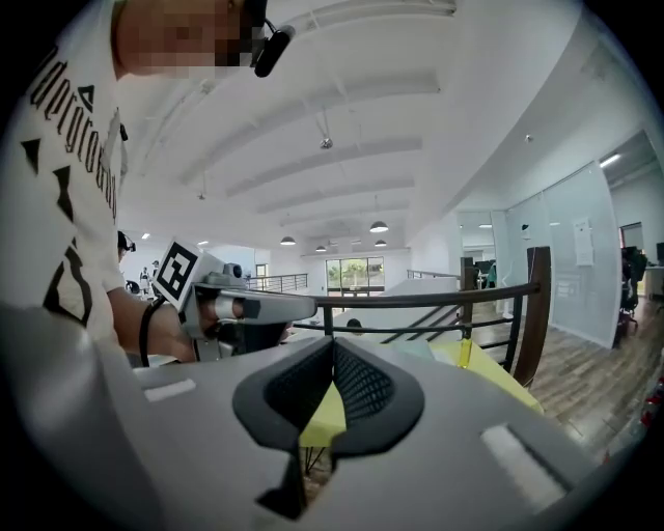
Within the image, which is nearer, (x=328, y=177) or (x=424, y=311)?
(x=424, y=311)

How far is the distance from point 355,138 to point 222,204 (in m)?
4.685

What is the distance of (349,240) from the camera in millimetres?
6748

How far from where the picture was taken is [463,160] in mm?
1453

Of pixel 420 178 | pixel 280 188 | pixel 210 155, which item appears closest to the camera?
pixel 210 155

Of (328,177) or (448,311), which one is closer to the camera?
(448,311)

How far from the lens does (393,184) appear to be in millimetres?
4278

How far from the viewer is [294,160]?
10.939 ft

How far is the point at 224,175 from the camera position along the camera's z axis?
3.367 m

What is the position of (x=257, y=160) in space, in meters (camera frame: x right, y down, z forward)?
(-1.837, -2.423, 3.110)

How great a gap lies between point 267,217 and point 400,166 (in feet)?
16.767

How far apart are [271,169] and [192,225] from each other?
3289 millimetres

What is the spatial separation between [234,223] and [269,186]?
6.855 feet

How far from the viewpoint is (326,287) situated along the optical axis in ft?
23.093

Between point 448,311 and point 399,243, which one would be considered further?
point 399,243

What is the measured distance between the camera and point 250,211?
534.4cm

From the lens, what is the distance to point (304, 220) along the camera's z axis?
6075 mm

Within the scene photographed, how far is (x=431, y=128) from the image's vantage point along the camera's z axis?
6.815 feet

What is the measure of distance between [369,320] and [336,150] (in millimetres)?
3595

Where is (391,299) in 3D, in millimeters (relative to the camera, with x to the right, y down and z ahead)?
(364, 238, 974)

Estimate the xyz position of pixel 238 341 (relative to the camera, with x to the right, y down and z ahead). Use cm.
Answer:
(-12.3, 10.0, 16.8)

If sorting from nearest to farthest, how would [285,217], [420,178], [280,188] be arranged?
[420,178]
[280,188]
[285,217]

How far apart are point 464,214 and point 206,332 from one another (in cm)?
436.7
